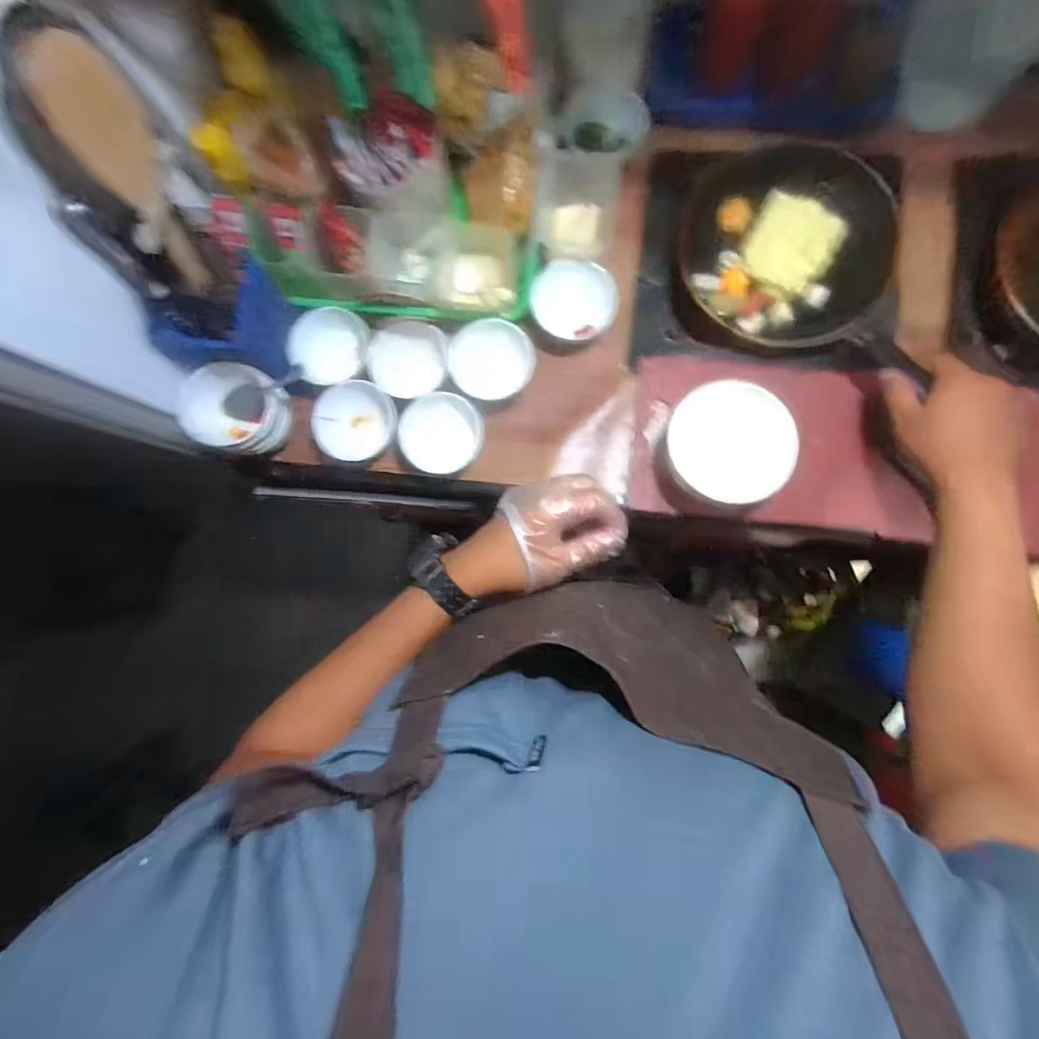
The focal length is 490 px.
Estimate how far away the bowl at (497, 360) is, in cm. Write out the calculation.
Opposite edges: (447, 359), (537, 359)
Actual size ≈ 10.7 cm
Apparent size = 537 - 447 = 90 px
Distance from the camera = focal length · actual size / apparent size = 490 · 10.7 / 90 = 58.3 cm
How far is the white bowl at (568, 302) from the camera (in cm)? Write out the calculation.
Opposite edges: (527, 302), (619, 302)
Actual size ≈ 11.0 cm
Apparent size = 619 - 527 = 92 px
Distance from the camera = focal length · actual size / apparent size = 490 · 11.0 / 92 = 58.6 cm
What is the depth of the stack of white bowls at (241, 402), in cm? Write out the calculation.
Opposite edges: (176, 408), (292, 408)
Actual size ≈ 13.0 cm
Apparent size = 292 - 176 = 116 px
Distance from the camera = focal length · actual size / apparent size = 490 · 13.0 / 116 = 54.9 cm
